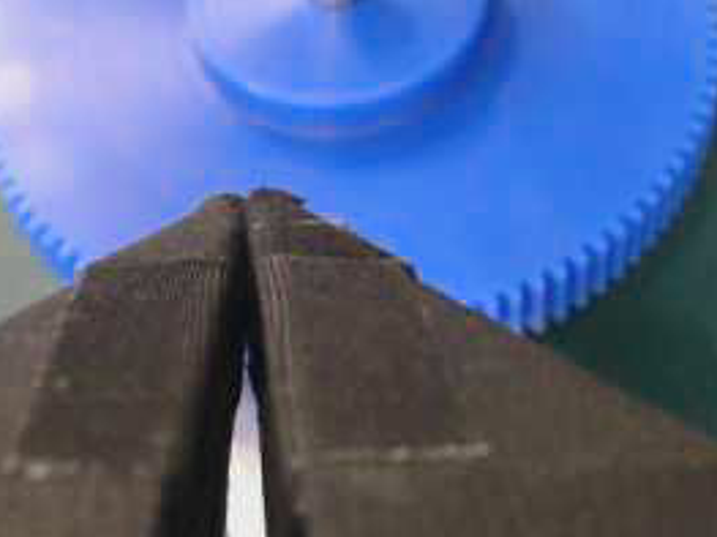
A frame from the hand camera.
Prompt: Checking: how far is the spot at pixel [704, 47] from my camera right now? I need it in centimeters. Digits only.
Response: 33.5

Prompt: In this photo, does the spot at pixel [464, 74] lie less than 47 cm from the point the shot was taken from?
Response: yes

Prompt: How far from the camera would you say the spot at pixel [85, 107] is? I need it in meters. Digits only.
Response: 0.342

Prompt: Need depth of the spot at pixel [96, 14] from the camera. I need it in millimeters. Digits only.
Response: 354

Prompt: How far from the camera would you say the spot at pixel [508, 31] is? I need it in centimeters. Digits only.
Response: 34.2

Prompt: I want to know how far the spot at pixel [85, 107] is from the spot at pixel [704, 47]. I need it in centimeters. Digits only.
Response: 11.9

